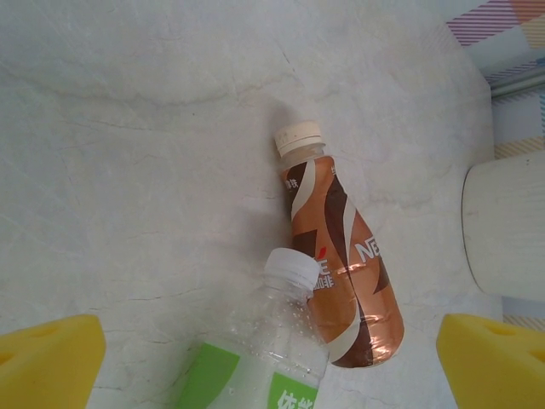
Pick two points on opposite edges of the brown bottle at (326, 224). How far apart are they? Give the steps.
Actual size: about 16.1 cm
Endpoints: (294, 125), (372, 365)
Apparent size = sqrt((372 - 294)^2 + (365 - 125)^2) = 252 px
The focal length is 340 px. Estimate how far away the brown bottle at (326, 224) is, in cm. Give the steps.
Depth = focal length * actual size / apparent size = 340 * 16.1 / 252 = 21.7 cm
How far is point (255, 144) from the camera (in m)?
0.233
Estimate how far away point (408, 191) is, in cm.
38.8
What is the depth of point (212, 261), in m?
0.201
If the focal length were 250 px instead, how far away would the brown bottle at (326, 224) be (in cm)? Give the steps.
Depth = focal length * actual size / apparent size = 250 * 16.1 / 252 = 16.0 cm
